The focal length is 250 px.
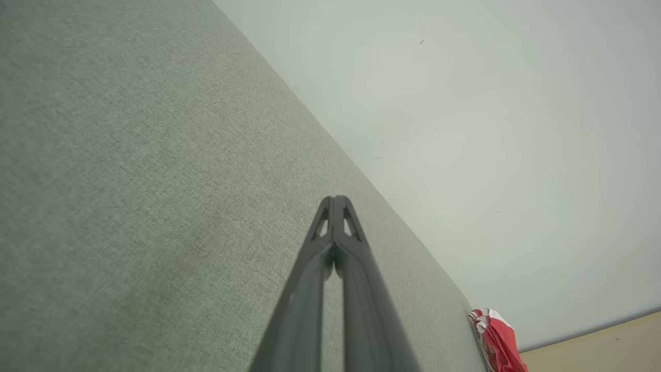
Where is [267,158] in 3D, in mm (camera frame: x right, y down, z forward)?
(-57, -19, 236)

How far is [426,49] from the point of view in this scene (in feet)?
1.698

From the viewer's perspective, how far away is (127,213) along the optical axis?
0.125 m

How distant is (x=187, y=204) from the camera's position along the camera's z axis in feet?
0.499

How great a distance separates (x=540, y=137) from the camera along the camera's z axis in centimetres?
58.8

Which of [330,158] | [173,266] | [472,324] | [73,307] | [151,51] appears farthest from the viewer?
[472,324]

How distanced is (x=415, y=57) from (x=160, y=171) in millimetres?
537

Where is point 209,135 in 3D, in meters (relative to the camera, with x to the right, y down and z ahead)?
(-0.092, -0.034, 0.194)

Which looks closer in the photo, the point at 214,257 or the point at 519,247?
the point at 214,257

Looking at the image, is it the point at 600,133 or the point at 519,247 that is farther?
the point at 519,247

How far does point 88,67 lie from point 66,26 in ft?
0.112

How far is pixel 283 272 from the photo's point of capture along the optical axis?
0.184m

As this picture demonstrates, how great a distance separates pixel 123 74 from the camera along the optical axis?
0.531 ft

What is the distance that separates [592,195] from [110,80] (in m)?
1.003

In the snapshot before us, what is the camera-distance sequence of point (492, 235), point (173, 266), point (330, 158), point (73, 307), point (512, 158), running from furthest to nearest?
point (492, 235)
point (512, 158)
point (330, 158)
point (173, 266)
point (73, 307)

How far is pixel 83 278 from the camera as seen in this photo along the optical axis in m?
0.100

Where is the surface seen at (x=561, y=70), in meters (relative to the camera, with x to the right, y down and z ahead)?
(0.489, -0.230, 0.503)

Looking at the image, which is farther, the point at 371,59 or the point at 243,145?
the point at 371,59

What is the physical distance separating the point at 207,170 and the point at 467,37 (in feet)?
1.840

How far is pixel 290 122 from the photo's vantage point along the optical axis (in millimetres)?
321

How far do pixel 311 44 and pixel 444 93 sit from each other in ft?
1.026

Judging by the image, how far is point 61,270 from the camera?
0.311 feet

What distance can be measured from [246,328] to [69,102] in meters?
0.158
